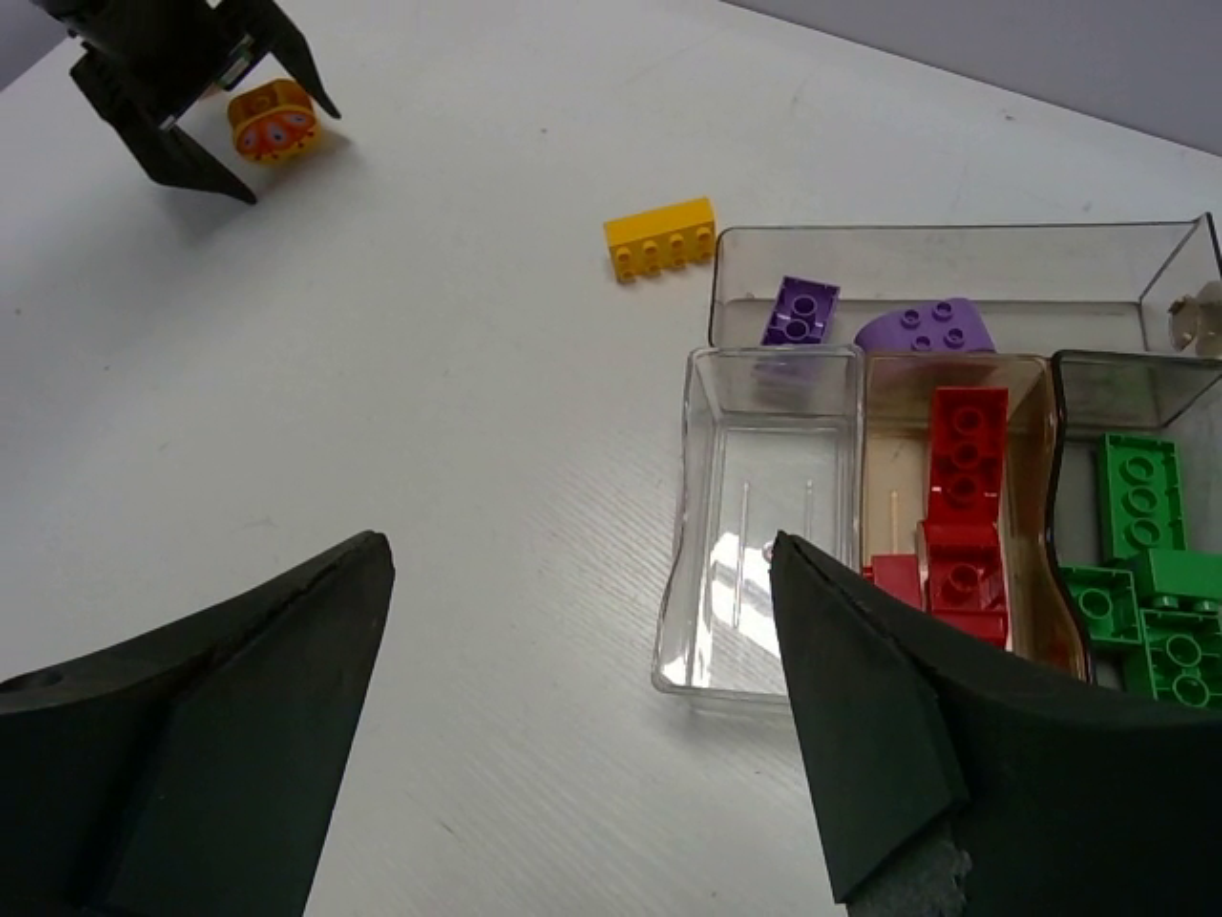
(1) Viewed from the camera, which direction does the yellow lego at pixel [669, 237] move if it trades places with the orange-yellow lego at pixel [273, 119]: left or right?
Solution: left
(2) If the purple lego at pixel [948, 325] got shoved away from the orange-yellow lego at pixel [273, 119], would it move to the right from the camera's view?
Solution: yes
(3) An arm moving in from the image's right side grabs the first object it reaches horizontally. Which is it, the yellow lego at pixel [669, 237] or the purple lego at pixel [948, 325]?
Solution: the purple lego
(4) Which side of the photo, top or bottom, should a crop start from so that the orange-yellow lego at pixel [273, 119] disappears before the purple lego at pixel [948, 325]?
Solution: top
